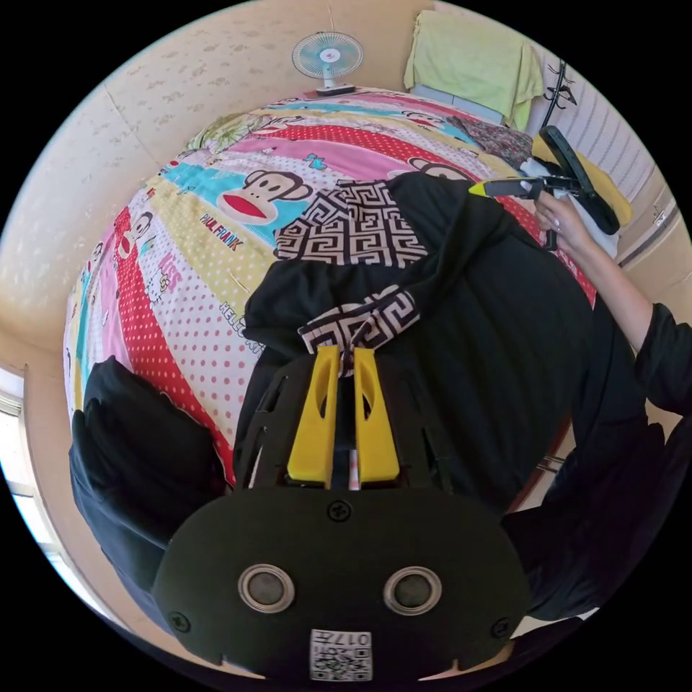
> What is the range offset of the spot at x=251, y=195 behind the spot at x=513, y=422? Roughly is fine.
5 in
